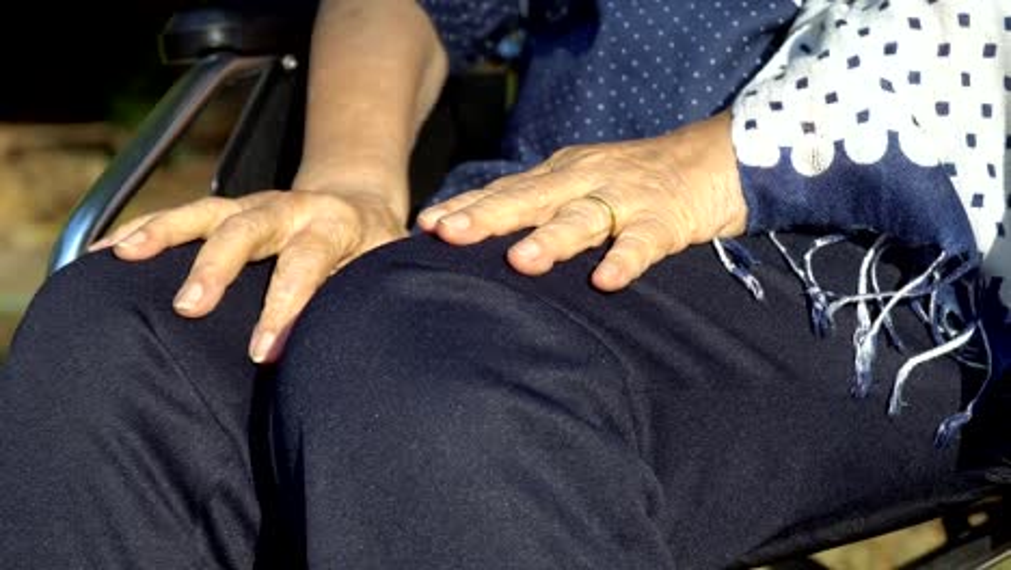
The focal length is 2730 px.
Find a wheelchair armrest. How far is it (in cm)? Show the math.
Pixel: (182, 104)
Edge pixels: (48, 270), (268, 16)
Size in the image = sqrt((268 - 48)**2 + (270 - 16)**2) = 336 px
Real size ~ 20.0 cm
Distance = focal length * real size / size in the image = 2730 * 20.0 / 336 = 162.5 cm
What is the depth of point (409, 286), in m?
1.236
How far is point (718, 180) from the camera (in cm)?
136.6
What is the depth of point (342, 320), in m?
1.237
